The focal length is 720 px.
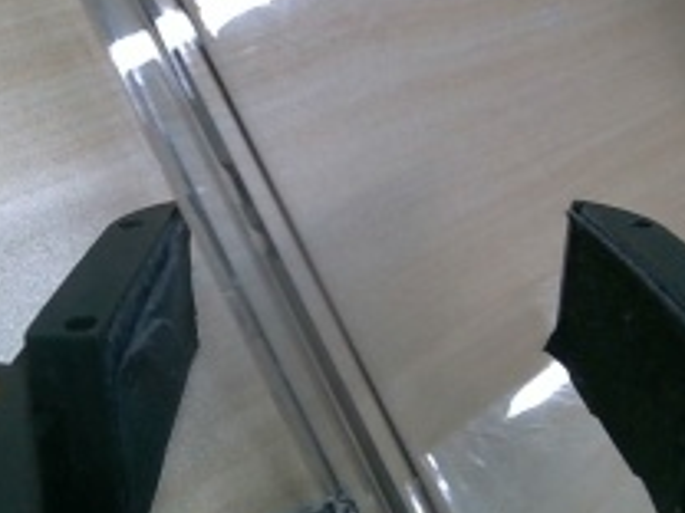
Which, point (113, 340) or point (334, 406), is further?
point (334, 406)

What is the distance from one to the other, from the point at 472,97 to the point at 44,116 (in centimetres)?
8.1

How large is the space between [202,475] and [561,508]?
0.193 ft

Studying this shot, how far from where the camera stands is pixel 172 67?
0.393 ft

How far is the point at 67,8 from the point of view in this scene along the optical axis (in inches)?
4.57

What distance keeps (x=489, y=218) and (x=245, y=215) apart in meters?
0.047

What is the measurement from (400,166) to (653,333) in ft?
0.215

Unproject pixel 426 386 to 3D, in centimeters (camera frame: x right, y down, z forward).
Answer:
(1.3, 2.1, 11.8)

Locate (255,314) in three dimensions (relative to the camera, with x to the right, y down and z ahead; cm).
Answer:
(-1.4, 0.9, 11.1)

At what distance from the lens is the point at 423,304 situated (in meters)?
0.123

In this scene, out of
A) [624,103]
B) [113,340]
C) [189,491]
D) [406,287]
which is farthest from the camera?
[624,103]

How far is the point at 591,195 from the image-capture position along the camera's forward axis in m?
0.145

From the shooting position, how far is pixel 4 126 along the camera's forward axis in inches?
4.18

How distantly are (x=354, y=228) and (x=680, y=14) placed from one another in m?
0.112

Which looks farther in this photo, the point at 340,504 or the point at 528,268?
the point at 528,268

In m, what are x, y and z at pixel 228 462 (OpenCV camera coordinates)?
(-0.016, 0.029, 0.102)

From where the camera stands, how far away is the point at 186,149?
11.6 cm

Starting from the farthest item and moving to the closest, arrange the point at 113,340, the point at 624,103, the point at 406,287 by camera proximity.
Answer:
the point at 624,103 → the point at 406,287 → the point at 113,340

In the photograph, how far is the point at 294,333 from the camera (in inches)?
4.43

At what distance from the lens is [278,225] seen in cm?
11.8

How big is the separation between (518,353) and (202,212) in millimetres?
59

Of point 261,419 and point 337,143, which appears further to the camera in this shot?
point 337,143

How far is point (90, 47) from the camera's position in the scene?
11.5 cm
